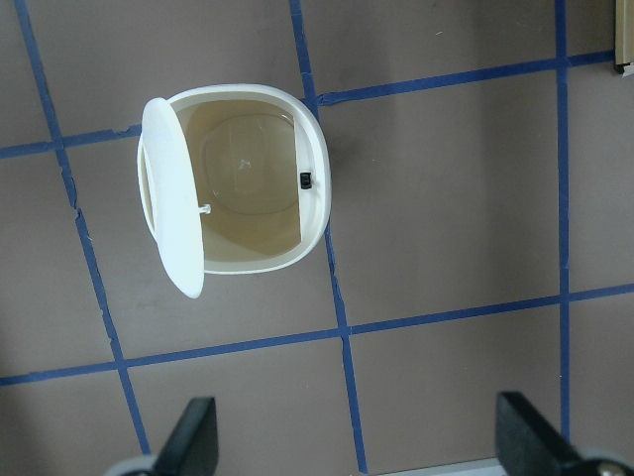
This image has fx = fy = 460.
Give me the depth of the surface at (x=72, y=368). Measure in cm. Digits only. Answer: 49.6
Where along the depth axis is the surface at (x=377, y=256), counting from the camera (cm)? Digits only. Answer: 47.2
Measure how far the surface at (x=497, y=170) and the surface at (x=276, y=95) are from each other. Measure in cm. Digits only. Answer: 25.4
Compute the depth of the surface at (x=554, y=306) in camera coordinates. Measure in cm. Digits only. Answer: 49.1
